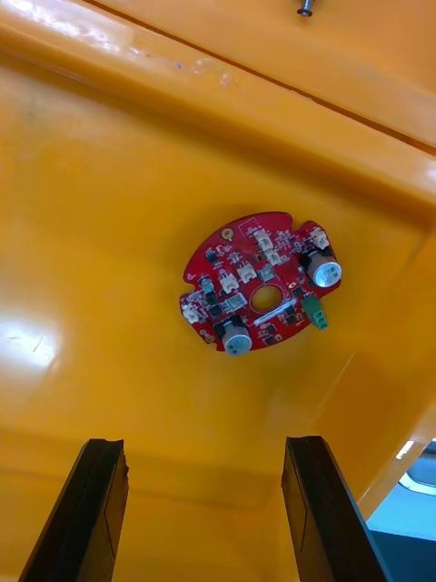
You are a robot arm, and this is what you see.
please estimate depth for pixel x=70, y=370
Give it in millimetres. I'd say 229 mm.
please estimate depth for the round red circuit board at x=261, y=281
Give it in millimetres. I'd say 202 mm.
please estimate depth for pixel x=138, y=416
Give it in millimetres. I'd say 250 mm.
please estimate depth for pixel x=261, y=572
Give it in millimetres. I'd say 260 mm.
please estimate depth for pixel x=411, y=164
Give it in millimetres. I'd say 127 mm.
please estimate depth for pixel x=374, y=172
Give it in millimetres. I'd say 128 mm.
